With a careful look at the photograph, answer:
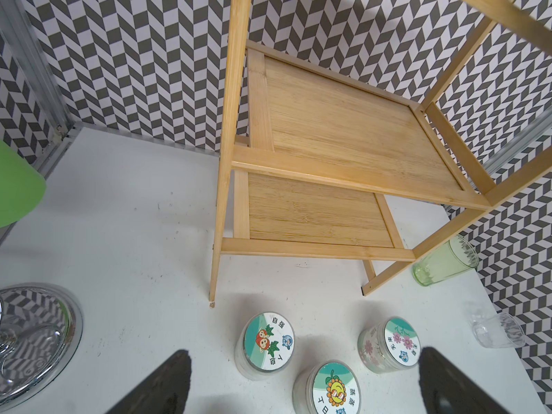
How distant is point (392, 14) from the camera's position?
0.465 metres

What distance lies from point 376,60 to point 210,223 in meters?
0.501

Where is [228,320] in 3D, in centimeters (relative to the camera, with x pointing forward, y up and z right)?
(41.3, -19.3, -8.3)

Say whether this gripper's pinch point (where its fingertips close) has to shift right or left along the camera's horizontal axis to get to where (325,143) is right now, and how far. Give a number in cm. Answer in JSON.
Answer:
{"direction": "right", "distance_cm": 5.0}

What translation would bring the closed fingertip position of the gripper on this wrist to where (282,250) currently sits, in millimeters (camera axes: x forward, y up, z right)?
(231, -2, 4)

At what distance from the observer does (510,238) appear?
2.149ft

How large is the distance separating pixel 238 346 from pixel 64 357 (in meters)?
0.229

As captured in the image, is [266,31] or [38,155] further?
[38,155]

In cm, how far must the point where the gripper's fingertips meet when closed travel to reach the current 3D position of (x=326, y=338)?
40.6

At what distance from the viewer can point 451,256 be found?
1.636 ft

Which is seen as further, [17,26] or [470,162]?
[17,26]

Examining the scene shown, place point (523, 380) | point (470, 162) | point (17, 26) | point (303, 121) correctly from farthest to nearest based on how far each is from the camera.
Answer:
1. point (523, 380)
2. point (17, 26)
3. point (470, 162)
4. point (303, 121)

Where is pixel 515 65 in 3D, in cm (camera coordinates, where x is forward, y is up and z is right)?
(52.7, 31.8, 56.7)

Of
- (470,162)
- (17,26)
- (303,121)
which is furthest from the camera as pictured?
(17,26)

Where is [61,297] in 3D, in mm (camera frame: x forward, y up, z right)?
(361, -126, -314)

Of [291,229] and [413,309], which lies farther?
[413,309]

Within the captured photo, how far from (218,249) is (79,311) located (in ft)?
0.832

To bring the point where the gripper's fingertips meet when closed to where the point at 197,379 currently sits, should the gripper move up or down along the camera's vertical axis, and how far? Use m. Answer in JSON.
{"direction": "down", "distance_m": 0.194}

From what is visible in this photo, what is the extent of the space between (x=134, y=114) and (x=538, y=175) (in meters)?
0.734

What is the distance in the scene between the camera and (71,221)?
0.446 metres

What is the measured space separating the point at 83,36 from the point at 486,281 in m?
1.178

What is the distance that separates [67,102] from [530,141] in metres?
1.213

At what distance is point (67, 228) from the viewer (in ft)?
1.438

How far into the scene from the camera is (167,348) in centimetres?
36.7

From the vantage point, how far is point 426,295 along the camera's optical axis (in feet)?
1.860

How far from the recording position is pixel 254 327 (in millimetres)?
336

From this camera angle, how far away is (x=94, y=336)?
1.167 feet
